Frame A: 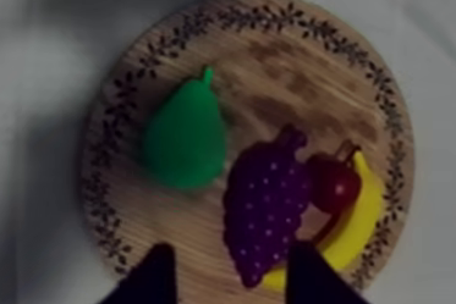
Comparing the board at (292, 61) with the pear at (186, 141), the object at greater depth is the board.
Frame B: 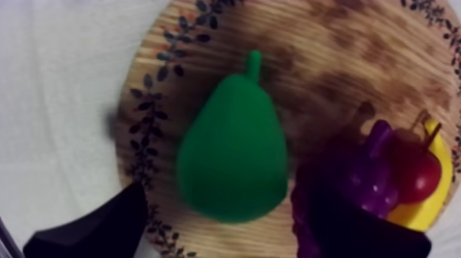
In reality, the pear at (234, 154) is 2.2 inches wide.
